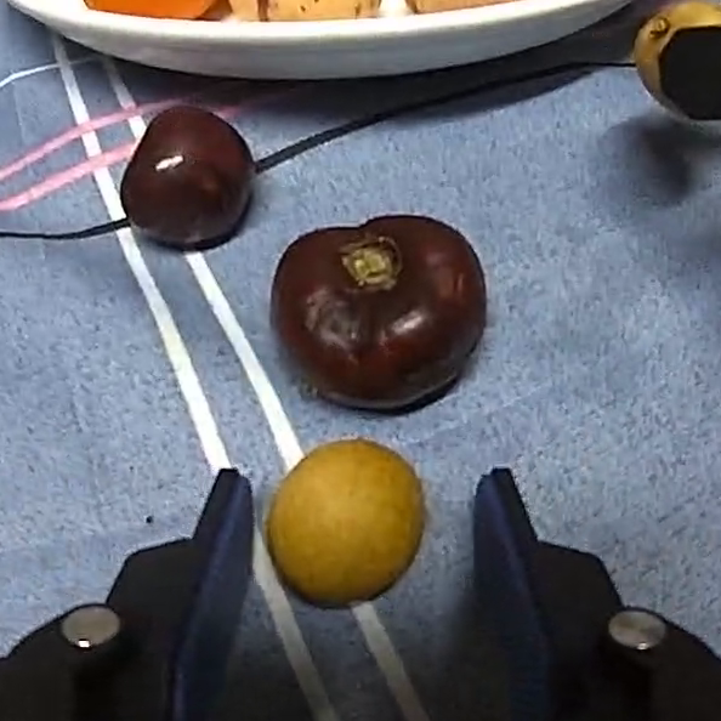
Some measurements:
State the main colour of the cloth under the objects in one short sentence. The cloth is mainly blue.
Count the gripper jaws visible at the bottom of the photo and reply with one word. Two
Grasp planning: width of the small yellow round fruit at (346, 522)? In reality, the small yellow round fruit at (346, 522) is 2.5 centimeters wide.
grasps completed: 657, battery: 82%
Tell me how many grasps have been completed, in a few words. 657 grasps completed
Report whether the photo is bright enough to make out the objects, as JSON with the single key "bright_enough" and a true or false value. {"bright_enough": true}
